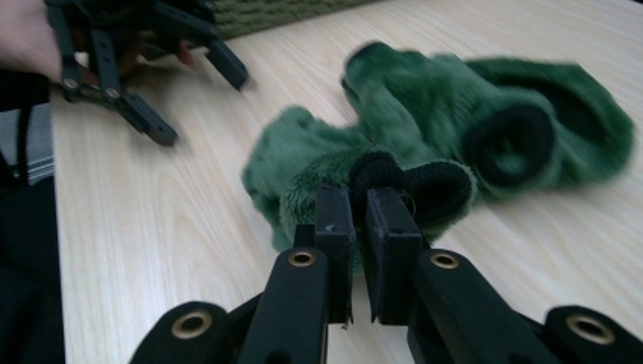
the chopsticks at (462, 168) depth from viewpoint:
Not in view.
the spot at (592, 257) camera range:
185 millimetres.
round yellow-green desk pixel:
Round yellow-green desk not visible.
the garment at (457, 114) range from camera:
191 millimetres.
the spot at (172, 238) depth (from camera):
200 millimetres.
